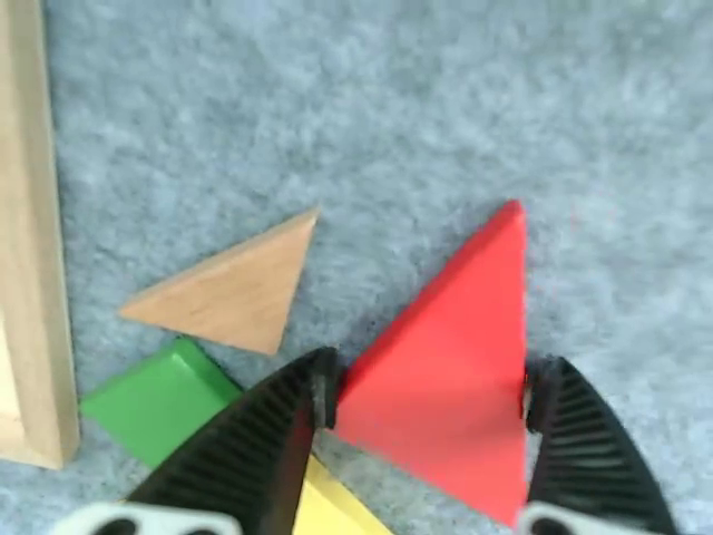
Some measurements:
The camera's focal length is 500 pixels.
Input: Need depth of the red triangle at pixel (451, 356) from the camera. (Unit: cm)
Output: 10.4 cm
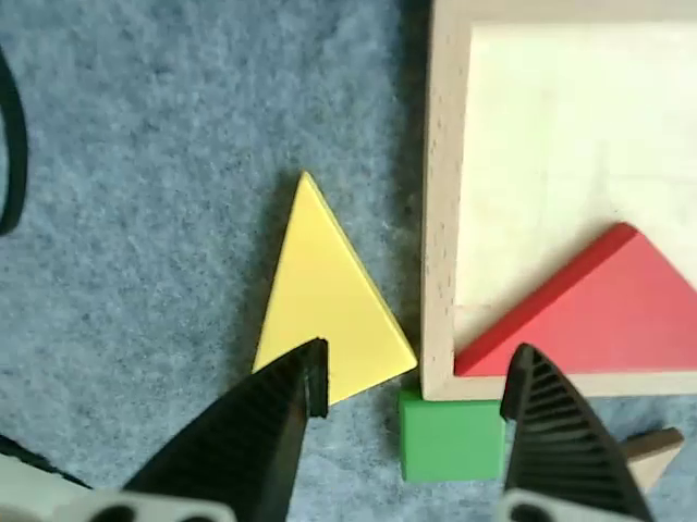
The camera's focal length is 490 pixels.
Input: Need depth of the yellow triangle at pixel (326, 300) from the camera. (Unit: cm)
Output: 14.5 cm
